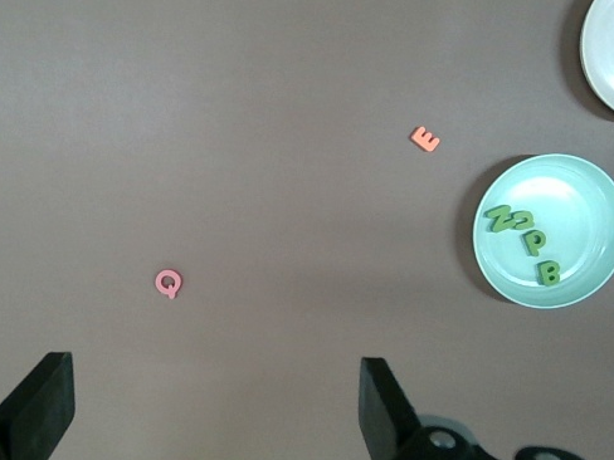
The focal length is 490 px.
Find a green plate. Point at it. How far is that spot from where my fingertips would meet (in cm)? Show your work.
Where the fingertips would meet: pixel (217, 380), depth ≈ 16.4 cm
Green plate: pixel (547, 257), depth ≈ 63.1 cm
Forward = object depth - fingertip depth = 63.1 - 16.4 = 46.7 cm
Right of the fingertips ≈ 40.2 cm
Down from the fingertips ≈ 1.7 cm
Total distance = √(forward² + right² + down²) = √(46.7² + 40.2² + 1.7²) = 61.6 cm
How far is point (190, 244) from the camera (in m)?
0.64
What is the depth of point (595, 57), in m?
0.60
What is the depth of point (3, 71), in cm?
61.1
